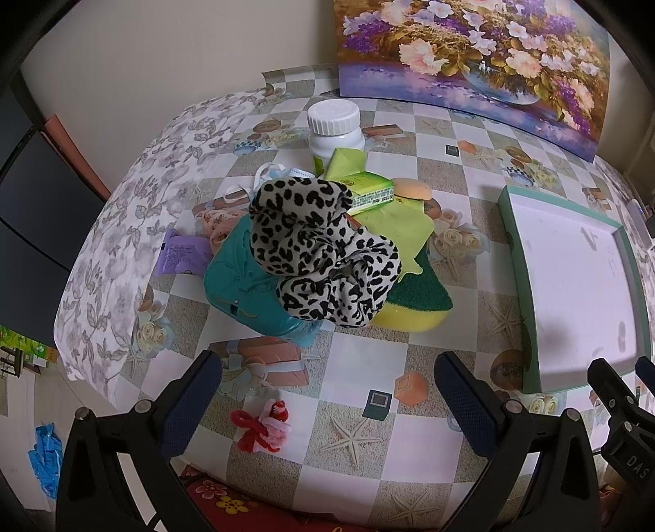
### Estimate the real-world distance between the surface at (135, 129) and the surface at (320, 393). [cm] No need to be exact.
Straight line: 109cm.

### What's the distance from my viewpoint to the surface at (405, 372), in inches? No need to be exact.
7in or so.

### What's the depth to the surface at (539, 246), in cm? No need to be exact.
The camera is 20cm from the surface at (539, 246).

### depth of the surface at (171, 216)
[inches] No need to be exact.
12in.

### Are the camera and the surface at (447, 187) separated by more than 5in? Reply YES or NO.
YES

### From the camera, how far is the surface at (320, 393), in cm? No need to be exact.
Close to 18cm.

